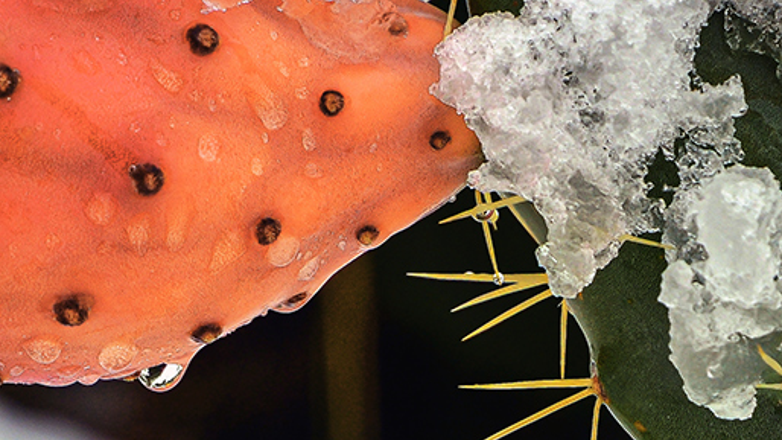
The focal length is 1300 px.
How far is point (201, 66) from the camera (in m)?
0.102
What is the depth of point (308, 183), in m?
0.108
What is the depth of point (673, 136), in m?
0.107
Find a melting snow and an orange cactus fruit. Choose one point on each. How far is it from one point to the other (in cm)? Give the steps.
Melting snow: at (737, 285), depth ≈ 10.5 cm
Orange cactus fruit: at (35, 151), depth ≈ 9.7 cm
Offset in the image plane ≈ 5.6 cm
Depth offset = 10.5 - 9.7 = 0.8 cm
Total distance = √(offset in the image plane² + depth offset²) = √(5.6² + 0.8²) = 5.7 cm
